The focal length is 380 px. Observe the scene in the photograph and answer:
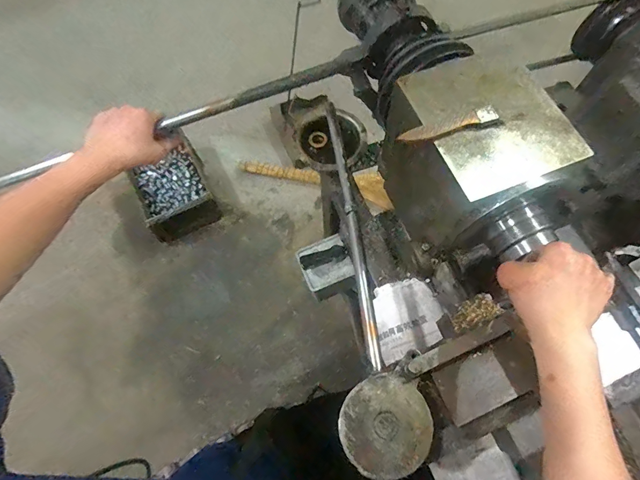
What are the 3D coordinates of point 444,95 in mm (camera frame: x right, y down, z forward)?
(141, -162, 411)

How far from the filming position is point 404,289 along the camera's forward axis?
24.46 inches

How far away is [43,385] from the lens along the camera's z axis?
1273mm

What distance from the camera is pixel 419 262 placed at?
525 millimetres

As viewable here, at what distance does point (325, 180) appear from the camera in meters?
0.76

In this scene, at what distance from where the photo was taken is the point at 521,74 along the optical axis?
0.42 m

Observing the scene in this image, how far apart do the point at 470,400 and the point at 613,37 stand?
1.997 ft

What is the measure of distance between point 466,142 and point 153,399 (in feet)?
4.31

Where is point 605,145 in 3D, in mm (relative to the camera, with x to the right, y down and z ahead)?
(412, -136, 506)

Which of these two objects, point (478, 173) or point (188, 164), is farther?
point (188, 164)

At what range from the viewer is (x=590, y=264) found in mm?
326

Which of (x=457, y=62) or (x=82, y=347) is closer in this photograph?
(x=457, y=62)

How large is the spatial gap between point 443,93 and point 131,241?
1346 millimetres

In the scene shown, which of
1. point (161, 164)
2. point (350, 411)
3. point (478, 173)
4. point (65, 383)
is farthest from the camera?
point (161, 164)

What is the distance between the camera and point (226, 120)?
1.58 m

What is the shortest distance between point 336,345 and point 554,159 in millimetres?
999

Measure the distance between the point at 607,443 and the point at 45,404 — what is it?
59.24 inches

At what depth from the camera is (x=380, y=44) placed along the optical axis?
518 millimetres

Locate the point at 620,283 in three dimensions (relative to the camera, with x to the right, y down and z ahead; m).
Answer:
(0.342, 0.050, 0.397)

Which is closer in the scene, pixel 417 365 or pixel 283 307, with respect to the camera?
pixel 417 365

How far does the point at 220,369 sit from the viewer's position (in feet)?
4.33

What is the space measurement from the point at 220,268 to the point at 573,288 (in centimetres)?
128.6

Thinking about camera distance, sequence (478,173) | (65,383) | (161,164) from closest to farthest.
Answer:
(478,173), (65,383), (161,164)
